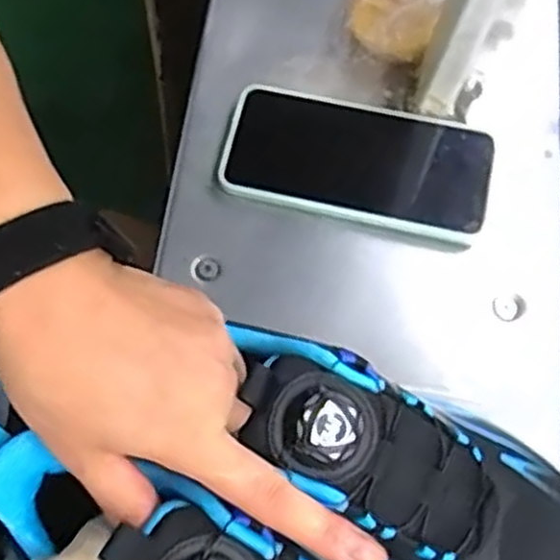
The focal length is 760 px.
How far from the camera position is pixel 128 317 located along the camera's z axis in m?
0.272

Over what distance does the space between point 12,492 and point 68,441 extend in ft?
0.149

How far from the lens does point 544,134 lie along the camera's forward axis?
50.2 cm

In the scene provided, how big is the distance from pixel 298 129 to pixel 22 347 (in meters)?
0.269

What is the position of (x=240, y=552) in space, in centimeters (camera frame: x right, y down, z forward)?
(-1.5, 10.4, 29.3)

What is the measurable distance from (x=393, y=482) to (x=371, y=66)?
0.292 m

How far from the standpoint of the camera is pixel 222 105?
485mm

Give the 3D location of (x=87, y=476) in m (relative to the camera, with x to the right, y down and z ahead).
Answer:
(-0.072, 0.073, 0.282)

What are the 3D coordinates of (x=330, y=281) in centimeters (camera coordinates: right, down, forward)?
(3.0, 0.1, 45.9)

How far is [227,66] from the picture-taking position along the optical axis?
0.504m

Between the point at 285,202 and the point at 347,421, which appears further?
the point at 285,202

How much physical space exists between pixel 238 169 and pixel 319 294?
0.090 meters

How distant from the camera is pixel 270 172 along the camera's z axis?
1.521 feet

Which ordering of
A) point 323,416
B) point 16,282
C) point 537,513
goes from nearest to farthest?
1. point 16,282
2. point 323,416
3. point 537,513

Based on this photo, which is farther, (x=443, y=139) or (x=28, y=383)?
(x=443, y=139)

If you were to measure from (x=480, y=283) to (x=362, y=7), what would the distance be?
0.196 m

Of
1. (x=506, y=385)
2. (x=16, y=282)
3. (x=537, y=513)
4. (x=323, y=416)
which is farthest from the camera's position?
(x=506, y=385)

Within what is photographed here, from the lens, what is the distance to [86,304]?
0.266 m

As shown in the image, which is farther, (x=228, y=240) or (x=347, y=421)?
(x=228, y=240)

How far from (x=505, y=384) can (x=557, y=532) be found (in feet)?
0.340

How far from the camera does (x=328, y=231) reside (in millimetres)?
464

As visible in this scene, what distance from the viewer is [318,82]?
0.496 m

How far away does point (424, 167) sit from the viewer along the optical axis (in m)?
0.472
